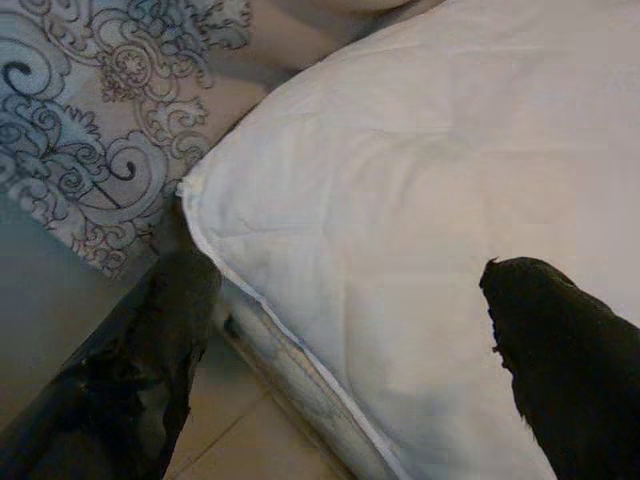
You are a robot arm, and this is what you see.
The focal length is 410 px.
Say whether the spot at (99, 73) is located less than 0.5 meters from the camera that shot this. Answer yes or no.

Yes

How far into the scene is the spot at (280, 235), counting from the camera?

0.300 meters

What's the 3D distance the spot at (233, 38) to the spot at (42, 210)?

0.201 meters

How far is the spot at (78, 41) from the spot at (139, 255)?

0.170 meters

